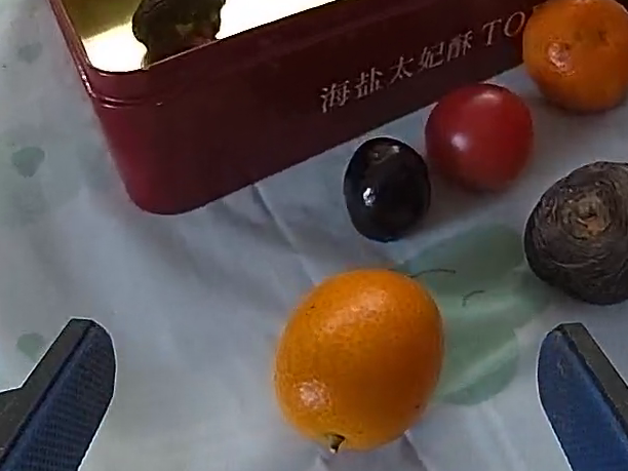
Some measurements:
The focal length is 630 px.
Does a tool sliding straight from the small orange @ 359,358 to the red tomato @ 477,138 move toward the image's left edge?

no

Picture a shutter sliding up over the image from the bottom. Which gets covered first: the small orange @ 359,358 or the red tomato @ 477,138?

the small orange

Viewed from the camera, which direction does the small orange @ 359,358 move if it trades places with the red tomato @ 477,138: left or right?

right

